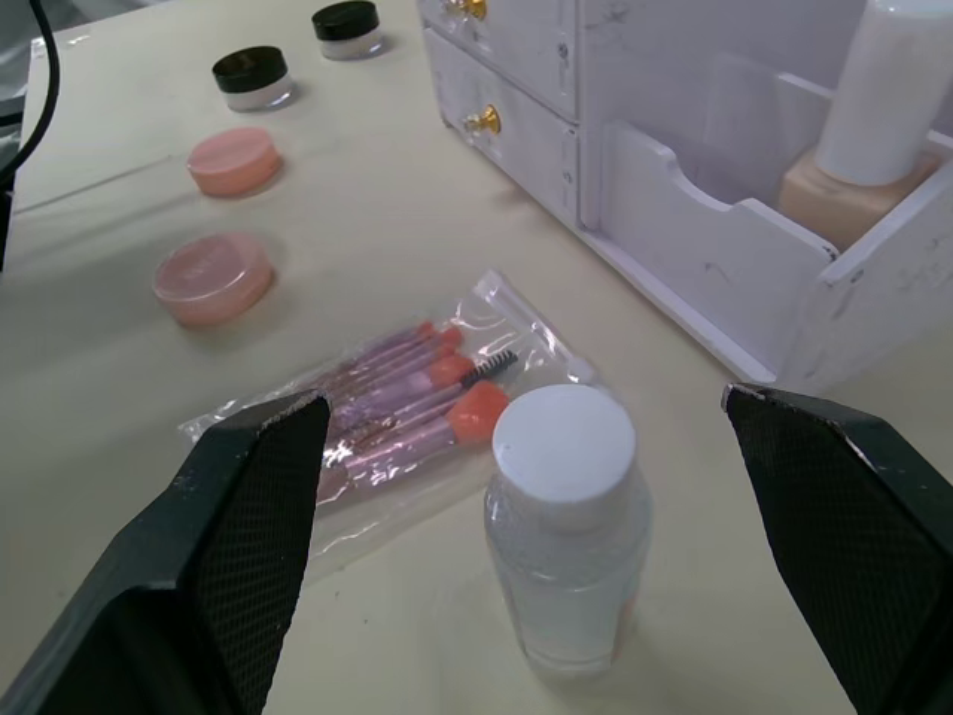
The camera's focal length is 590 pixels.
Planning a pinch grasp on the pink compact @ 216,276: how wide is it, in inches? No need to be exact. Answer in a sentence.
A grasp on the pink compact @ 216,276 requires a jaw opening of about 2 inches.

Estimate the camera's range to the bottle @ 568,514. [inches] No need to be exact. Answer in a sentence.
The z-distance from the camera to the bottle @ 568,514 is 4 inches.

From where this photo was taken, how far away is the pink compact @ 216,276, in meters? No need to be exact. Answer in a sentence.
Along the camera's viewing axis, the pink compact @ 216,276 is 0.28 meters out.

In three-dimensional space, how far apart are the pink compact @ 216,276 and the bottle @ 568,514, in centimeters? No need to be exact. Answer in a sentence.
Measured in 3D, the distance from the pink compact @ 216,276 to the bottle @ 568,514 is 24 centimeters.

